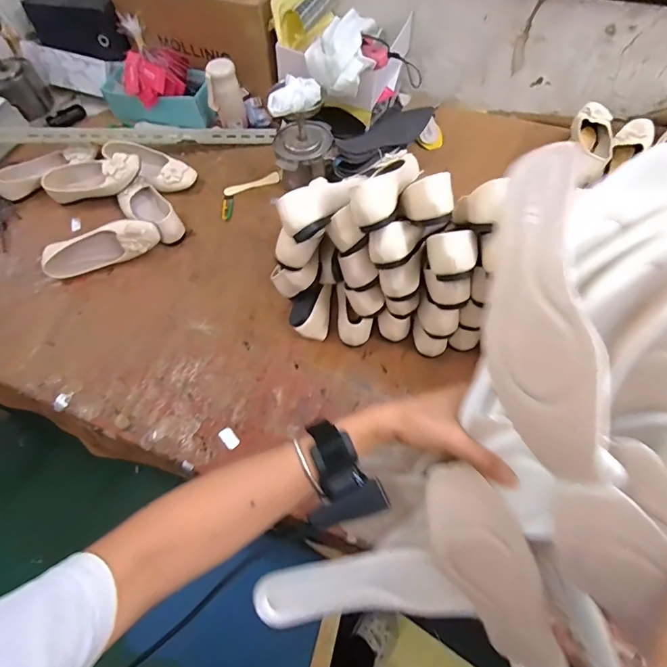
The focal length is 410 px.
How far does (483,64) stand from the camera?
3.493 ft

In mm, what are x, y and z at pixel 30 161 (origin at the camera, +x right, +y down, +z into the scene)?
(-811, -460, 1105)

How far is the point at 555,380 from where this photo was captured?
0.280 metres

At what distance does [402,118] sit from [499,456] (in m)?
0.937

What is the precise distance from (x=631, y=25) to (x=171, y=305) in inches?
46.16

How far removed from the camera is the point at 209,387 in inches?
31.53

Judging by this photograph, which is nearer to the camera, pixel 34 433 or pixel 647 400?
pixel 647 400

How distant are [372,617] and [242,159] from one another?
1.267 meters

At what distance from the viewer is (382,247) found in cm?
62.3

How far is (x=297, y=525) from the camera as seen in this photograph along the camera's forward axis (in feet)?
2.394

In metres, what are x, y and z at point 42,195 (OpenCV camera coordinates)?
(-0.766, -0.362, 1.088)

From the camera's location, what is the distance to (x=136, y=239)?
893 mm

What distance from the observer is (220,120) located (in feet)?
3.604

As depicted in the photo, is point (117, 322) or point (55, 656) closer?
point (55, 656)

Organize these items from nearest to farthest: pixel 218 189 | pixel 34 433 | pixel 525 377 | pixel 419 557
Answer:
1. pixel 525 377
2. pixel 419 557
3. pixel 218 189
4. pixel 34 433

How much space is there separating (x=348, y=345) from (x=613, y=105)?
36.52 inches

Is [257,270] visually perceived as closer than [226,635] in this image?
No

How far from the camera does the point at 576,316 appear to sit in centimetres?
27.3

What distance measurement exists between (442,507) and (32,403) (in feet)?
2.748

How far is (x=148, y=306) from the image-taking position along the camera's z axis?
2.898 ft

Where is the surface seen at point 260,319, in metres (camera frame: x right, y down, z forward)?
(-0.154, -0.029, 0.867)

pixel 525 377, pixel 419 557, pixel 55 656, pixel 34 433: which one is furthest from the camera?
pixel 34 433

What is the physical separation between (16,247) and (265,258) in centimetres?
62.5
